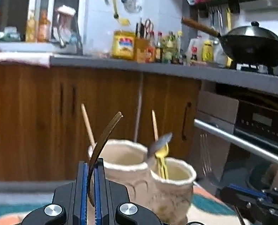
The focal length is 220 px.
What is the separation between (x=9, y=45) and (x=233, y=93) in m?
1.439

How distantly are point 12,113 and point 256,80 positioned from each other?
1.034m

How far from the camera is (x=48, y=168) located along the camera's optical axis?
1.106m

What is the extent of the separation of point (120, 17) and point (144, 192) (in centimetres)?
160.8

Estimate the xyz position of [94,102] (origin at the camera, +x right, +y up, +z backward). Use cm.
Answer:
(-23.4, 5.6, -112.9)

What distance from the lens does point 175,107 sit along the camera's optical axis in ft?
3.050

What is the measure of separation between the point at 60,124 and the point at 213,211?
2.923 feet

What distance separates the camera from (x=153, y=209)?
0.914 feet

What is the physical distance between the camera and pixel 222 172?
66.7 centimetres

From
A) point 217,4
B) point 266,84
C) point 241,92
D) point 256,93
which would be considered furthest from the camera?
point 217,4

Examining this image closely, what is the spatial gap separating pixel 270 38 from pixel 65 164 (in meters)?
1.175

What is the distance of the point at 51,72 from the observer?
99.3cm

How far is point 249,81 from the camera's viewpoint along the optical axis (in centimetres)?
54.8

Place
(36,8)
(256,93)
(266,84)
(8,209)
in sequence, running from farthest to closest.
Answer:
(36,8)
(256,93)
(266,84)
(8,209)

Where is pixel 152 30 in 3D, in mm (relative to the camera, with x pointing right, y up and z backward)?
(113, 587, -1494)

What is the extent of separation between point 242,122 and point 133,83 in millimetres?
713

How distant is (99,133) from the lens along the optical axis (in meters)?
1.186

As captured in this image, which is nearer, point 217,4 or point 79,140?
point 79,140

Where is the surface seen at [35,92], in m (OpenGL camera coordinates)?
(-0.502, 0.100, -0.983)

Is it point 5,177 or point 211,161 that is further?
point 5,177

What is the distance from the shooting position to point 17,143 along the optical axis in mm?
996

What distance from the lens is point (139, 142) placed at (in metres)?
1.246

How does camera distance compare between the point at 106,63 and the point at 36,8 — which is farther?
the point at 36,8
